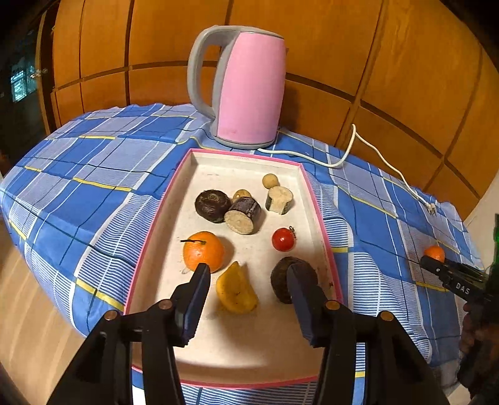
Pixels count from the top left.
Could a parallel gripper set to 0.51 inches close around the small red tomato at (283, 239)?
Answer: no
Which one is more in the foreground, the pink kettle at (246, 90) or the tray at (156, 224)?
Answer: The closer one is the tray.
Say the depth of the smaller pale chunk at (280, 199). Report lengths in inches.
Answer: It's about 9.4 inches away.
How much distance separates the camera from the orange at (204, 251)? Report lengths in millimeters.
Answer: Close to 162 millimeters.
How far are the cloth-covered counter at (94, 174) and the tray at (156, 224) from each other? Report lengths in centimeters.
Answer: About 21.6 centimeters apart.
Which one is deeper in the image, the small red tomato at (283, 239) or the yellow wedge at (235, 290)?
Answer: The small red tomato is more distant.
